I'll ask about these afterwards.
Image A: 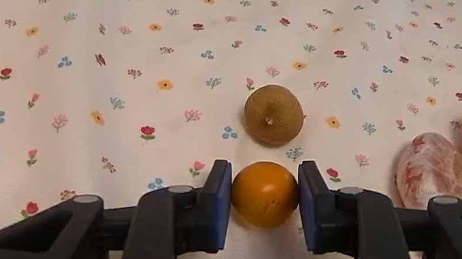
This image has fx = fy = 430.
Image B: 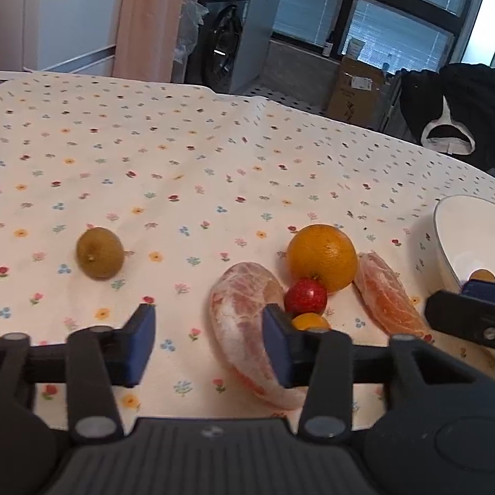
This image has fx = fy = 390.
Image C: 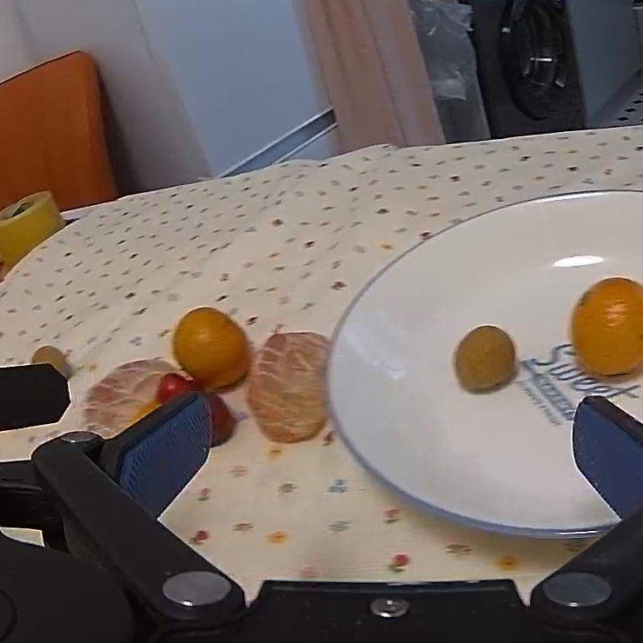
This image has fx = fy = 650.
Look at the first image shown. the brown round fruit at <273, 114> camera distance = 0.190 m
